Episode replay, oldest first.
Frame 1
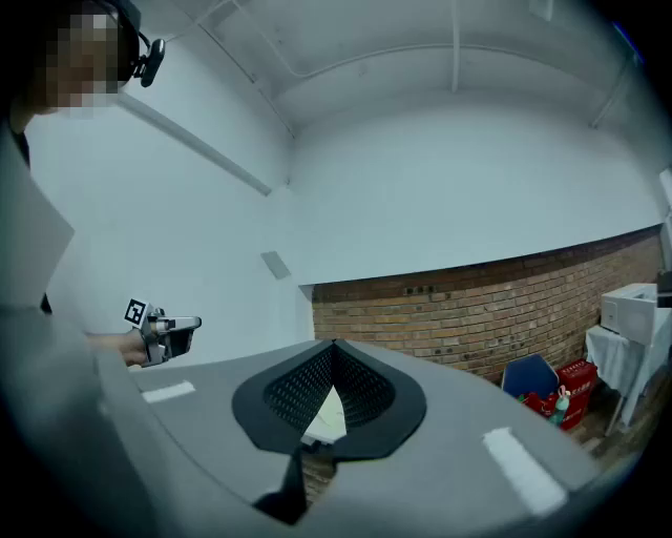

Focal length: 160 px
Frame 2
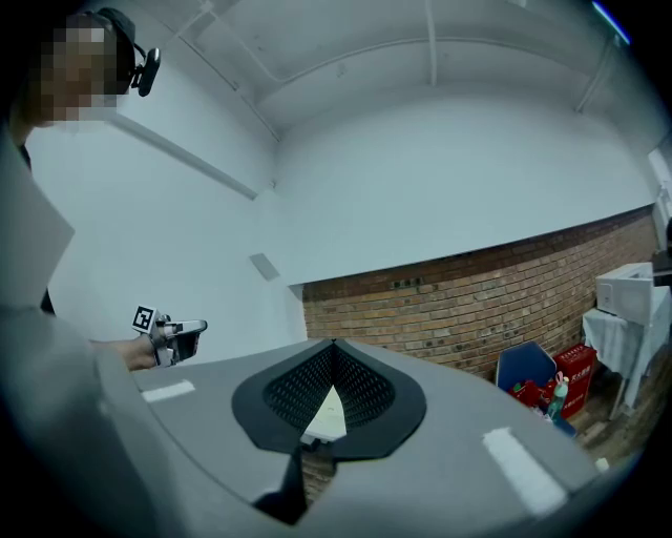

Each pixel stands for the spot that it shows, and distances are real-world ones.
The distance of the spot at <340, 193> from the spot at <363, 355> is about 111.0cm.
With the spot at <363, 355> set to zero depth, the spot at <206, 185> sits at 69.1cm.
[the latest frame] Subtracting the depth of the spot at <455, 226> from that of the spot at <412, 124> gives 13.8cm.
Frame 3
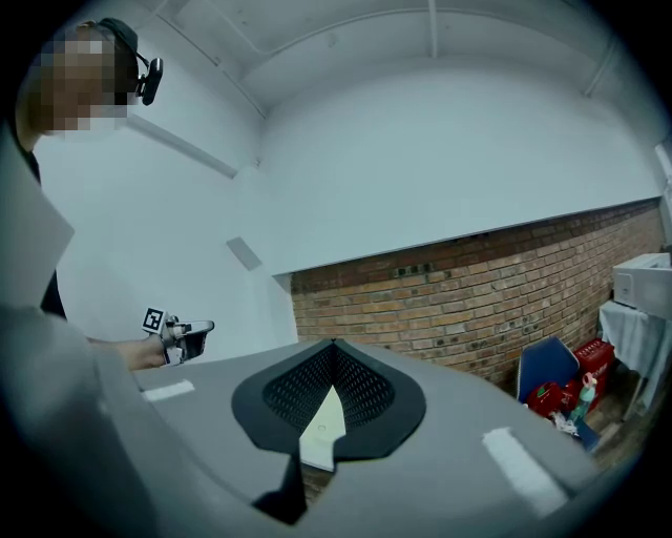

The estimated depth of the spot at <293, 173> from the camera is 93.5cm.
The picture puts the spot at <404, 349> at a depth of 77.5cm.
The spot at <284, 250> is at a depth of 91.9cm.
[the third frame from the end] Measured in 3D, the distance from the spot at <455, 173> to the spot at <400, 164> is 36.7cm.
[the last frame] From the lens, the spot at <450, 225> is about 61.1cm away.
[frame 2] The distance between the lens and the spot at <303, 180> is 118.5cm.
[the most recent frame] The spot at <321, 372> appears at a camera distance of 9.0cm.
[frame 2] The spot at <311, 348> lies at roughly 9.2cm from the camera.
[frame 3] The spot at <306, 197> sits 88.6cm from the camera.
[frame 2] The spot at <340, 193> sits 104.8cm from the camera.
